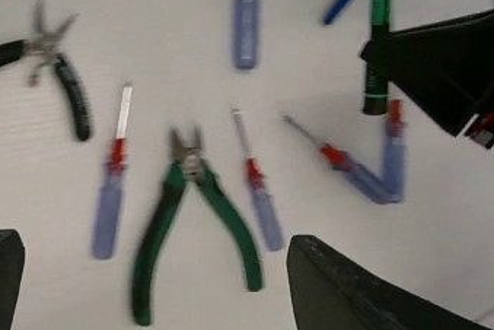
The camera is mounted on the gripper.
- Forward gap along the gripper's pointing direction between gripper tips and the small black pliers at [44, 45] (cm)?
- 22.8 cm.
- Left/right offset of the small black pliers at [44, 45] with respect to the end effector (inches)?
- 3.3 in to the left, more or less.
